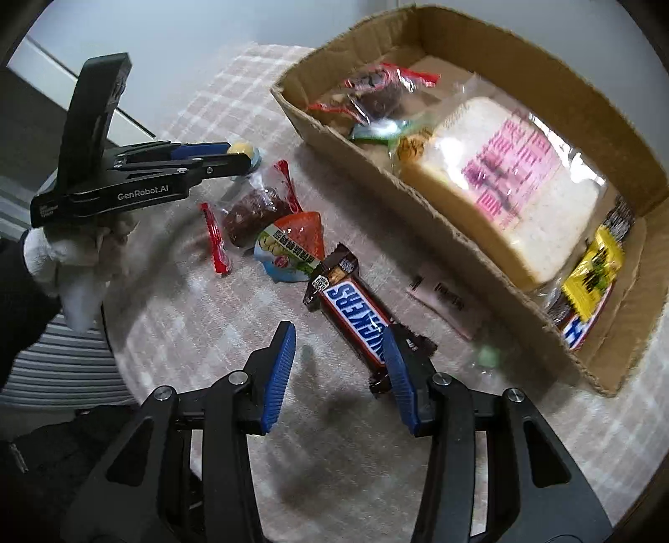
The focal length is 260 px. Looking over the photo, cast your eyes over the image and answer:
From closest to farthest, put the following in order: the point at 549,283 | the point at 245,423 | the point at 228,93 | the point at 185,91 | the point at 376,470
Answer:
1. the point at 245,423
2. the point at 549,283
3. the point at 376,470
4. the point at 228,93
5. the point at 185,91

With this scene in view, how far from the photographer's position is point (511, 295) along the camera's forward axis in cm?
7.7

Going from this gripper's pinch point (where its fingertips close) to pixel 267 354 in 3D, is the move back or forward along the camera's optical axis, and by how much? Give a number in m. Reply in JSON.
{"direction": "back", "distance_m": 0.036}

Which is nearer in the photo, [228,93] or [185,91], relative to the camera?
[228,93]

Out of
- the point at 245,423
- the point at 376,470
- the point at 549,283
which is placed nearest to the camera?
the point at 245,423

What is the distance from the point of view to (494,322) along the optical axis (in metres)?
0.126

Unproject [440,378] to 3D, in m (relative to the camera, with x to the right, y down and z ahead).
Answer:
(0.034, 0.038, 0.074)

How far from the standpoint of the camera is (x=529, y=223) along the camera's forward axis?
9.7 centimetres

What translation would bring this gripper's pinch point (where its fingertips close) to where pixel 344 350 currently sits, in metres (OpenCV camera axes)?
(0.004, 0.015, 0.018)

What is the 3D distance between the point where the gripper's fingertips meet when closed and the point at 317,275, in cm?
4.0

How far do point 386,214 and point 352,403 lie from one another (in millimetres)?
118

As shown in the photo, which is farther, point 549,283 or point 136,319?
point 136,319

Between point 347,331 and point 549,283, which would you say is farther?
point 347,331

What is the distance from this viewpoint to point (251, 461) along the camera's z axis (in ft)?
0.462

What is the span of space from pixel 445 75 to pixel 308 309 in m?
0.223

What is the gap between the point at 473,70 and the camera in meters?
0.153

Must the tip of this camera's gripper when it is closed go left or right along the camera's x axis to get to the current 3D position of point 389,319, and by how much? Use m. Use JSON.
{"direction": "right", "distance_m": 0.028}

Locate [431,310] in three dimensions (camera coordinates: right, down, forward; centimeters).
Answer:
(5.5, 2.7, 13.9)

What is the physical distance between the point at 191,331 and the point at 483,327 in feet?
0.677

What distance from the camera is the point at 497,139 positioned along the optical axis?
103mm

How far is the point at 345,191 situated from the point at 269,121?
0.378ft

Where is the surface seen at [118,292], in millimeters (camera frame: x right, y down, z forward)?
(-255, 34, 220)

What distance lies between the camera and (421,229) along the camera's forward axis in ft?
0.419

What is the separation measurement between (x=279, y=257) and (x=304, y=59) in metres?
0.134

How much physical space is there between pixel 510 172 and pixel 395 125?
88 mm

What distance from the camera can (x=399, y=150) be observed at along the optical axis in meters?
0.126

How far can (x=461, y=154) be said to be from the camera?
0.112 metres
